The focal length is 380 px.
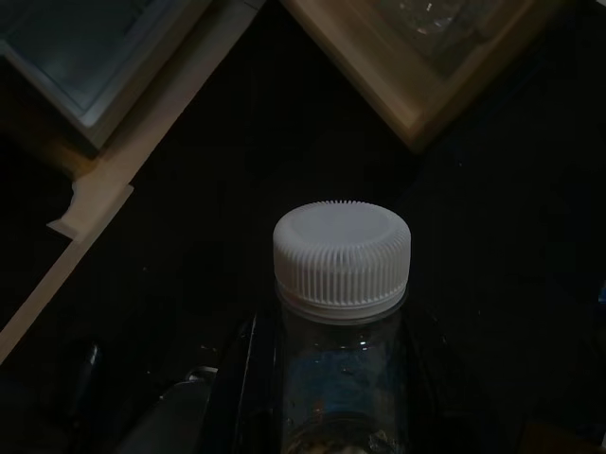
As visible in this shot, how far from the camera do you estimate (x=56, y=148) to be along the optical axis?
54.7 centimetres

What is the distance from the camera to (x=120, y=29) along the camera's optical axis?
51.7cm

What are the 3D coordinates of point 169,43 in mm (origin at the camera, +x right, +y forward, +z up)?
(-198, 560, 263)

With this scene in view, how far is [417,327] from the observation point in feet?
0.261

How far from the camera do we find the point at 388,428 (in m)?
0.077

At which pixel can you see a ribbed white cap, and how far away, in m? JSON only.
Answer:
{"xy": [344, 257], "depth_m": 0.068}

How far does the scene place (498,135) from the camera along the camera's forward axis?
0.620 m

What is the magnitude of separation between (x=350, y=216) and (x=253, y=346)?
0.033 m

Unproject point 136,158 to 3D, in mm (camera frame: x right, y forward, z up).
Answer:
(-248, 567, 94)

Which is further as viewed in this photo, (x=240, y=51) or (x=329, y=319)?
(x=240, y=51)

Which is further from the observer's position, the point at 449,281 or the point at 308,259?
the point at 449,281

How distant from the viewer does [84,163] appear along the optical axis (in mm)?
553

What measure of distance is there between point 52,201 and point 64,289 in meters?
0.126

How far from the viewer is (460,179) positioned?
602 millimetres

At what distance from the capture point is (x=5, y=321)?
1.685 ft

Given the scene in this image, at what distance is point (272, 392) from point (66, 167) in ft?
1.951

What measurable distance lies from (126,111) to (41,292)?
0.282 meters
